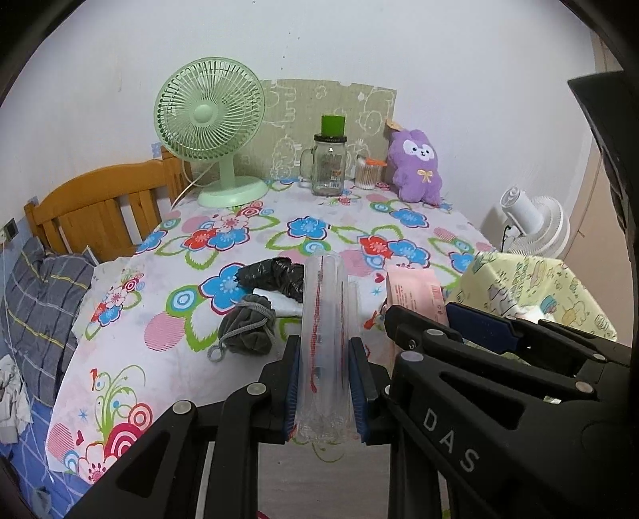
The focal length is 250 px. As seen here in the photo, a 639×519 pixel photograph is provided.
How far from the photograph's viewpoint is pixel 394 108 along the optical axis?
1.723 feet

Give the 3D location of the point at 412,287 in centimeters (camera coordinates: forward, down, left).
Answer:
(15.4, 0.6, -5.9)

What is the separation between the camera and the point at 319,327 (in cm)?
11.1

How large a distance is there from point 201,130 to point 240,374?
0.40 metres

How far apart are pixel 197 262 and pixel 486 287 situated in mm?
368

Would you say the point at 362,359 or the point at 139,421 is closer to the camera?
the point at 362,359

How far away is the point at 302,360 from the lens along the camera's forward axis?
105mm

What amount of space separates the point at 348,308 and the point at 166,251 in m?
0.36

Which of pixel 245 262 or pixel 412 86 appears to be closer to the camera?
pixel 245 262

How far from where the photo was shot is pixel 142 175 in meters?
0.52

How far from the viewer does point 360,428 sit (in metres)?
0.07

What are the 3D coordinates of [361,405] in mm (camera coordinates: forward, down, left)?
(72, 41, -13)

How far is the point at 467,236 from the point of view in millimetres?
443

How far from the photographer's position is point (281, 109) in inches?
20.14

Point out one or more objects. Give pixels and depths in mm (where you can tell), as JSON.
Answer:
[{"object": "floral tablecloth", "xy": [168, 335], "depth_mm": 232}, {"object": "clear mask packet", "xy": [324, 319]}]

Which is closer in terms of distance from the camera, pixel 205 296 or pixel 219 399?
pixel 219 399

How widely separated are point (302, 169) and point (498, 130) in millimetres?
670

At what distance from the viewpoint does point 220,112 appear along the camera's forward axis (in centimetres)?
32.4
